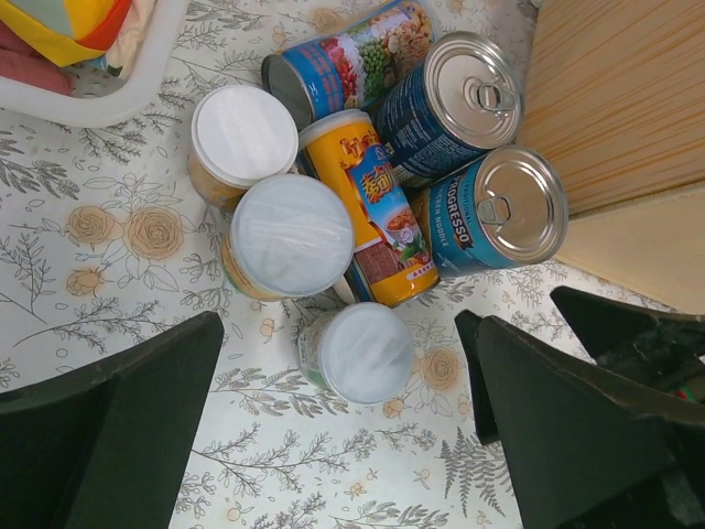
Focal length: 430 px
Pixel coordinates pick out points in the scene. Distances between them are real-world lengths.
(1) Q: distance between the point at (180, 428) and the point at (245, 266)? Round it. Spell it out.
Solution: Five inches
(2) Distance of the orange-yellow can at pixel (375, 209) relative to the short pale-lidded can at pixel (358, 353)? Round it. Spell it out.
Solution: Four inches
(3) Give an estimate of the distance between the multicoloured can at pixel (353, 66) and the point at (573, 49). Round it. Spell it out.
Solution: Nine inches
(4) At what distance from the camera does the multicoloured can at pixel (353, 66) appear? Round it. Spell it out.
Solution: Twelve inches
